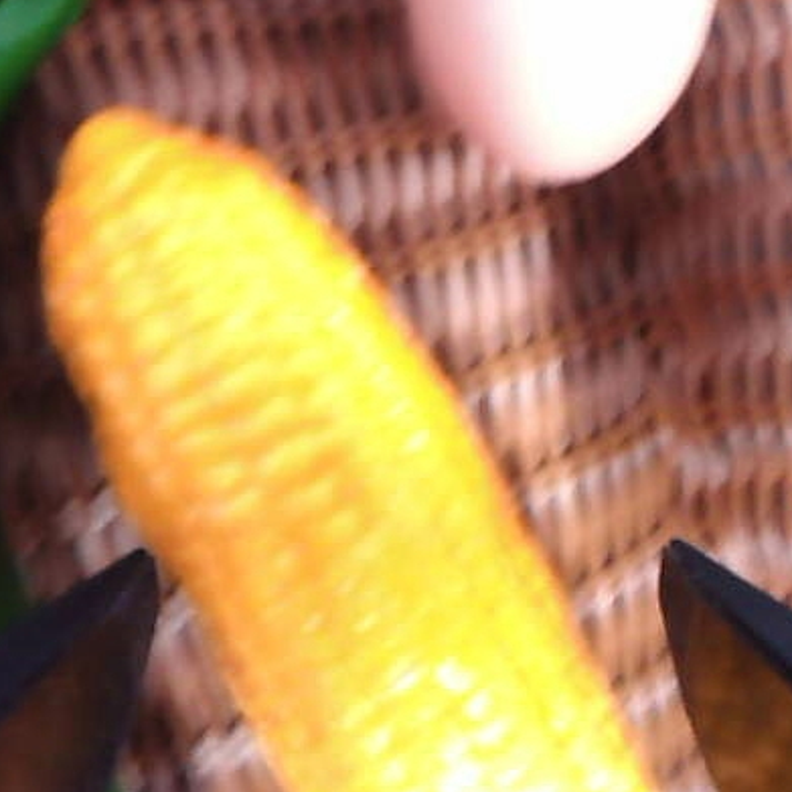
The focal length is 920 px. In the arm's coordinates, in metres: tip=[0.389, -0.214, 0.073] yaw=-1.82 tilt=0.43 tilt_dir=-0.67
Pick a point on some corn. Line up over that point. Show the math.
Corn: pixel (339, 533)
Spot straight below the gripper: (419, 570)
Error right in the picture ≈ -0.011 m
Error up in the picture ≈ 0.007 m
Picture right, in the arm's axes = (cos(yaw), sin(yaw)) = (cos(-1.82), sin(-1.82)) = (-0.247, -0.969)
Picture up, in the arm's axes = (-sin(yaw), cos(yaw)) = (0.969, -0.247)
Move = error right · picture right + error up · picture up = -0.011 · (-0.247, -0.969) + 0.007 · (0.969, -0.247) = (0.009, 0.009) m
Target = tip + move = (0.389, -0.214) + (0.009, 0.009) = (0.398, -0.205) m
Distance to move = √(0.009² + 0.009²) = 0.013 m
Lined up already (within 0.02 m)? 0.013 < 0.02, so yes
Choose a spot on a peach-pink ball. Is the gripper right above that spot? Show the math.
Peach-pink ball: pixel (560, 5)
Spot straight below the gripper: (419, 570)
Error right in the picture ≈ 0.018 m
Error up in the picture ≈ 0.075 m
Picture right, in the arm's axes = (cos(yaw), sin(yaw)) = (cos(-1.82), sin(-1.82)) = (-0.247, -0.969)
Picture up, in the arm's axes = (-sin(yaw), cos(yaw)) = (0.969, -0.247)
Move = error right · picture right + error up · picture up = 0.018 · (-0.247, -0.969) + 0.075 · (0.969, -0.247) = (0.068, -0.036) m
Target = tip + move = (0.389, -0.214) + (0.068, -0.036) = (0.457, -0.250) m
Distance to move = √(0.068² + (-0.036)²) = 0.077 m
Lined up (within 0.02 m)? 0.077 ≥ 0.02, so no
